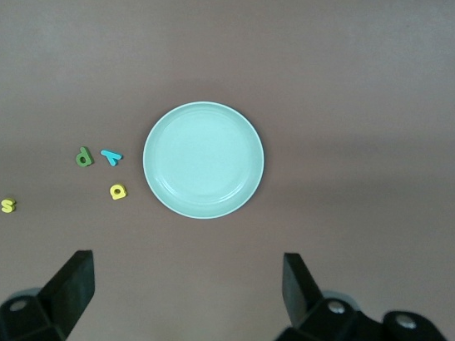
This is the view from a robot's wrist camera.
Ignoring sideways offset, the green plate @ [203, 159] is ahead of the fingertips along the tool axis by 387 mm.
